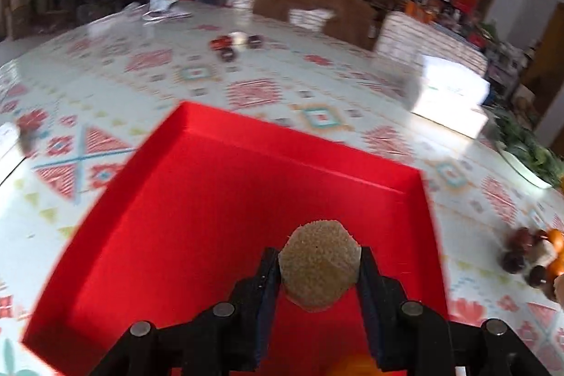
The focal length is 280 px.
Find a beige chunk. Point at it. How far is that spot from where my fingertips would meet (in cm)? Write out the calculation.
Where the fingertips would meet: pixel (317, 255), depth ≈ 13.1 cm
Beige chunk: pixel (320, 258), depth ≈ 10.4 cm
Forward = object depth − fingertip depth = 10.4 − 13.1 = -2.7 cm
Right of the fingertips ≈ 0.1 cm
Down from the fingertips ≈ -0.6 cm
Straight-line distance = √(forward² + right² + down²) = √((-2.7)² + 0.1² + (-0.6)²) = 2.8 cm
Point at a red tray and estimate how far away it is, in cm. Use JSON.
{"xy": [218, 188], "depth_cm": 21.7}
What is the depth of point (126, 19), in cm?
46.2
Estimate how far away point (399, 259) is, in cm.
21.9
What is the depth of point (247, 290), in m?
0.089
